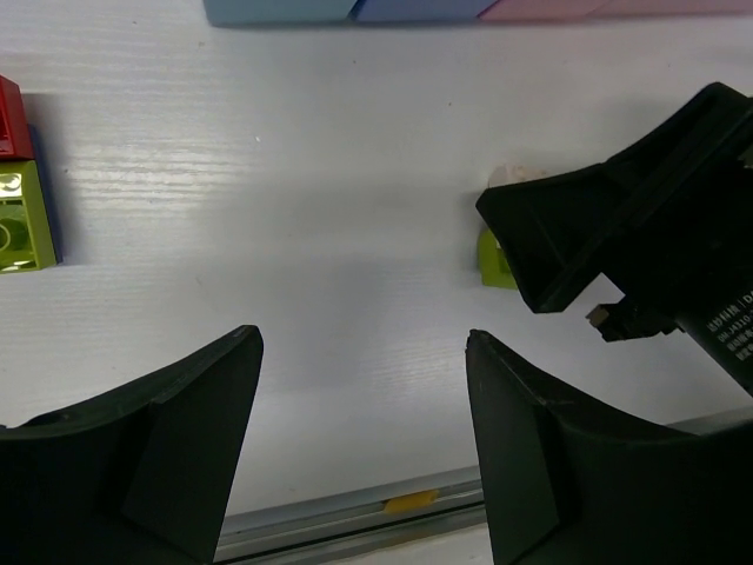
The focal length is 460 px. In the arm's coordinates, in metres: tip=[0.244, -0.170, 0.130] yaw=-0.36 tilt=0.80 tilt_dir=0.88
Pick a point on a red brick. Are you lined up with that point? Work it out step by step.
Red brick: at (10, 118)
Spot straight below the gripper: (299, 287)
Gap right in the picture ≈ -0.122 m
Gap up in the picture ≈ 0.078 m
Picture right, in the arm's axes = (cos(yaw), sin(yaw)) = (cos(-0.36), sin(-0.36)) = (0.936, -0.352)
Picture up, in the arm's axes = (-sin(yaw), cos(yaw)) = (0.352, 0.936)
Move = gap right × picture right + gap up × picture up = -0.122 × (0.936, -0.352) + 0.078 × (0.352, 0.936) = (-0.087, 0.116) m
Target = tip + move = (0.244, -0.170) + (-0.087, 0.116) = (0.157, -0.054) m
Length of the move = √((-0.087)² + 0.116²) = 0.145 m
Lined up (within 0.02 m)? 0.145 ≥ 0.02, so no
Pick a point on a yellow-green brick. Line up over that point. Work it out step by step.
Yellow-green brick: at (492, 261)
Spot straight below the gripper: (299, 287)
Gap right in the picture ≈ 0.110 m
Gap up in the picture ≈ 0.015 m
Picture right, in the arm's axes = (cos(yaw), sin(yaw)) = (cos(-0.36), sin(-0.36)) = (0.936, -0.352)
Picture up, in the arm's axes = (-sin(yaw), cos(yaw)) = (0.352, 0.936)
Move = gap right × picture right + gap up × picture up = 0.110 × (0.936, -0.352) + 0.015 × (0.352, 0.936) = (0.108, -0.025) m
Target = tip + move = (0.244, -0.170) + (0.108, -0.025) = (0.352, -0.195) m
Length of the move = √(0.108² + (-0.025)²) = 0.111 m
Lined up before the move (within 0.02 m)? 0.111 ≥ 0.02, so no
